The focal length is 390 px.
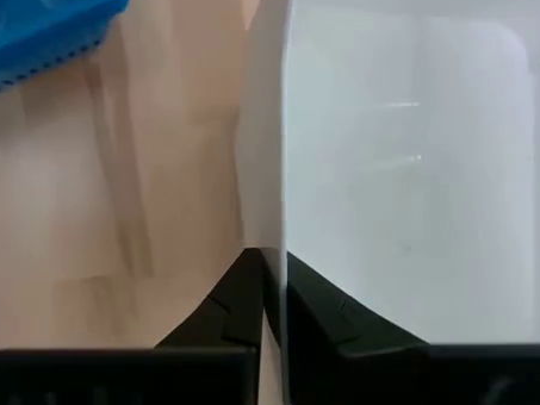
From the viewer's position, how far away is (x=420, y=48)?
9.28 inches

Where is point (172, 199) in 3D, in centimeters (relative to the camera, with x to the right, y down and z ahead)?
(-5.7, -0.2, 22.5)

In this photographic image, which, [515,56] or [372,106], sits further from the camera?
[515,56]

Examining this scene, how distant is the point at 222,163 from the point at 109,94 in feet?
0.247

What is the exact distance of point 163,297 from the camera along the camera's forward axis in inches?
8.73

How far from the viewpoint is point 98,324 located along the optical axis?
0.210 m

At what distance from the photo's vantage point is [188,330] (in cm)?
6.3

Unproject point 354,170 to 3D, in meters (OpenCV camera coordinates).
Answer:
(0.047, -0.018, 0.225)

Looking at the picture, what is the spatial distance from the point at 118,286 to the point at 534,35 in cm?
29.6

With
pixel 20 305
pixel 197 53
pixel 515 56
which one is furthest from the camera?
pixel 515 56

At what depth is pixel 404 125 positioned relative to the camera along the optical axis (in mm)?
234

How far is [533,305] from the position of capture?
26.4 centimetres

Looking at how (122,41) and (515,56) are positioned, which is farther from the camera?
(515,56)

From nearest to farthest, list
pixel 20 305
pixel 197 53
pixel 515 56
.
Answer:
1. pixel 20 305
2. pixel 197 53
3. pixel 515 56

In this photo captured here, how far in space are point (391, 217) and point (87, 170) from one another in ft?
0.574

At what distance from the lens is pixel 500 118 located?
0.255 meters

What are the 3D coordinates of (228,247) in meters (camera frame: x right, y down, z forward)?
(-0.026, 0.027, 0.234)

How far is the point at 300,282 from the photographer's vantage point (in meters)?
0.084

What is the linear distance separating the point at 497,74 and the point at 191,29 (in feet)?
0.622

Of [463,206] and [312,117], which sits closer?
[312,117]

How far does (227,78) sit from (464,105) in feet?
0.474

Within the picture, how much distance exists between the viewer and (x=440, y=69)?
0.790 ft

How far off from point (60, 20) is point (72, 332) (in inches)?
6.21
